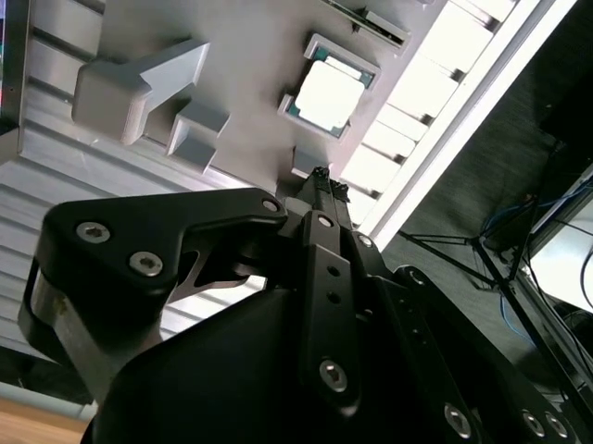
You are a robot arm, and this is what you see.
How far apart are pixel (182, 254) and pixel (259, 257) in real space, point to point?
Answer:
The distance is about 25 millimetres.
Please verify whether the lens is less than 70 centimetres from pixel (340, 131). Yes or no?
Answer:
yes
